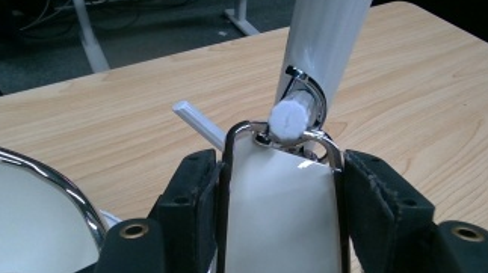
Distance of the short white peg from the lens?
3.3 in.
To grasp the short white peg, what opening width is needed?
0.5 in.
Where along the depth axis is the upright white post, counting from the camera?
2.9 in.
